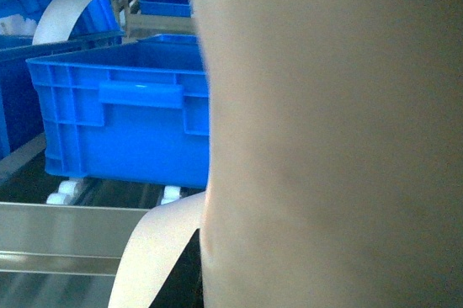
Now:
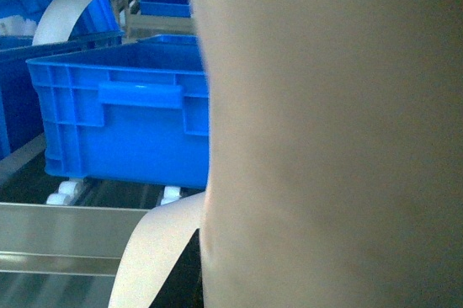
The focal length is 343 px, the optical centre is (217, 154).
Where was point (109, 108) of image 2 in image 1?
[110, 107]
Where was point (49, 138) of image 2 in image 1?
[49, 137]
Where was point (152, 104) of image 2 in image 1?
[153, 104]
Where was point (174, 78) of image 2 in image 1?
[175, 78]
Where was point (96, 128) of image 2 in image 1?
[96, 127]
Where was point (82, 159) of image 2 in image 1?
[82, 159]
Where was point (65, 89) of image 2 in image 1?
[65, 89]
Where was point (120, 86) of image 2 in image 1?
[121, 85]
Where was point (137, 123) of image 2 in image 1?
[137, 122]
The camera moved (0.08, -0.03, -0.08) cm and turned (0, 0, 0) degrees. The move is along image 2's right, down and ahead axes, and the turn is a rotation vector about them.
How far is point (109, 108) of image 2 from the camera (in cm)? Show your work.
In image 1: (110, 107)
Lens distortion: small
Without the rotation = (110, 107) rotated by (0, 0, 0) degrees = (110, 107)
Parallax in x = 110 - 109 = 1 px, too small to triangulate
Depth: about 42.5 cm
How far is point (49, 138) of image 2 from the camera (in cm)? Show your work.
In image 1: (49, 137)
Lens distortion: small
Without the rotation = (49, 137) rotated by (0, 0, 0) degrees = (49, 137)
Parallax in y = 137 - 138 = -1 px, too small to triangulate
Depth: about 45.6 cm
